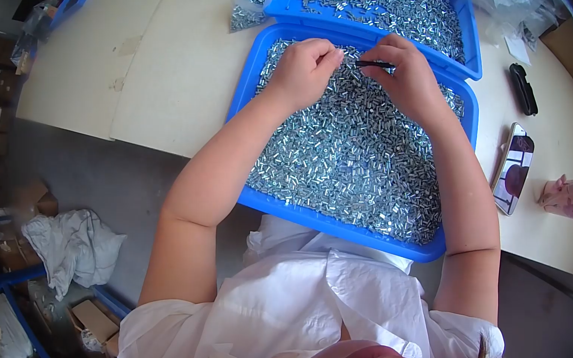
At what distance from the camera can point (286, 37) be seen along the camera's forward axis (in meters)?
0.334

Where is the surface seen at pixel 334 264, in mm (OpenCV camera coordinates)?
(63, 108, 276)

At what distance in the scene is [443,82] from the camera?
0.289 meters

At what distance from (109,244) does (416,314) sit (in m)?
1.838

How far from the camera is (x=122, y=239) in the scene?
4.358 ft

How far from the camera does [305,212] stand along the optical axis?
339 mm

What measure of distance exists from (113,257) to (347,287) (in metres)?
1.771

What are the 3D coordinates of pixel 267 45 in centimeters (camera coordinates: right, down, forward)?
(-2.6, -22.2, 33.6)

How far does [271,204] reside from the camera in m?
0.343

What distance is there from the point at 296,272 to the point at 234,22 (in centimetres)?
42.9

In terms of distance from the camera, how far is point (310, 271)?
0.872 feet

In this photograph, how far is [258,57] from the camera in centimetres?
33.2

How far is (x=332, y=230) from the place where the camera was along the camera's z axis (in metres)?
0.324

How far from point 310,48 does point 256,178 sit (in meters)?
0.204

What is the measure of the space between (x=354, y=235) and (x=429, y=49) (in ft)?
1.086

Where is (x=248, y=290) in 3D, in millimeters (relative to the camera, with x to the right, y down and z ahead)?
(-37, 111, 210)

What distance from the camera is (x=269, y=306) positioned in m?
0.205

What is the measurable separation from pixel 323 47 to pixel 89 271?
1934 mm
